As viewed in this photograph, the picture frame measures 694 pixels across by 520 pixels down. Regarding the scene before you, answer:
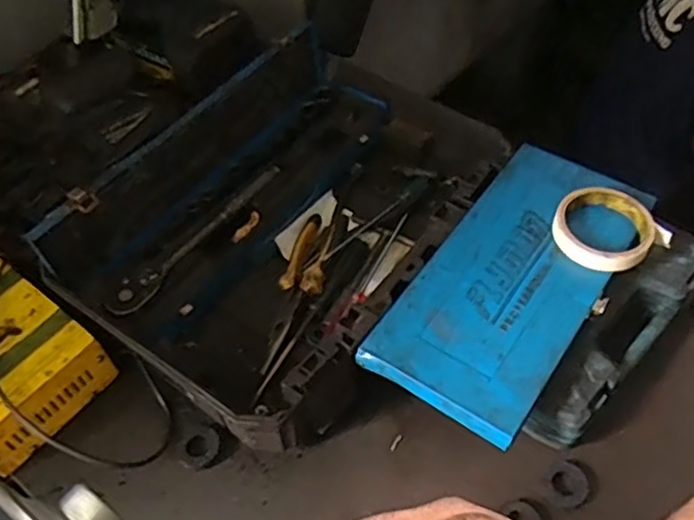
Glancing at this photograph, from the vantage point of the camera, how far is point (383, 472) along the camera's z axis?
0.589 m

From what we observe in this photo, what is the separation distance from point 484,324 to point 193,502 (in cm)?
30.3

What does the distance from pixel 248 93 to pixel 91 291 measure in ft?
1.009

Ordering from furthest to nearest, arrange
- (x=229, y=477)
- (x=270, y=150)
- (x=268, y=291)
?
(x=270, y=150), (x=268, y=291), (x=229, y=477)

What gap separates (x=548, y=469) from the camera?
1.896 ft

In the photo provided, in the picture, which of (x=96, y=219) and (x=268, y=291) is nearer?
(x=96, y=219)

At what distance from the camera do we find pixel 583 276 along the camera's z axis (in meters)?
0.610

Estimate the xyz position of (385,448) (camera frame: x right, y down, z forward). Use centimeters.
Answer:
(3.6, 17.5, 59.8)

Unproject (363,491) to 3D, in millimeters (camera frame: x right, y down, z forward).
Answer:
(15, 208, 580)

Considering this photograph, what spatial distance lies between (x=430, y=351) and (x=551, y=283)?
0.456 feet

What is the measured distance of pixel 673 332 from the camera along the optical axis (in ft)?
2.191

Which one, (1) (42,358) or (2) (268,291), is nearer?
(1) (42,358)

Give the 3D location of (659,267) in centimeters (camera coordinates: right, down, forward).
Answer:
(31.0, 0.8, 64.1)

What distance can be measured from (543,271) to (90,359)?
0.437 meters

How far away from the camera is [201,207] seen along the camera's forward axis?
72.1cm

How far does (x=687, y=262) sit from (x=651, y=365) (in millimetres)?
111

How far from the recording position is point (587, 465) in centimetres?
58.2

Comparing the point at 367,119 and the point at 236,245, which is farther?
the point at 367,119

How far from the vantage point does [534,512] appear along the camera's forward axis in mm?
547

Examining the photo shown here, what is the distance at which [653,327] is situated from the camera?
62.4 centimetres

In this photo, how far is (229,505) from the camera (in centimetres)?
57.2

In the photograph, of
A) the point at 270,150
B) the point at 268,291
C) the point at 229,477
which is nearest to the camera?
the point at 229,477

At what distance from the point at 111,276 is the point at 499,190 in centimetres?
40.9
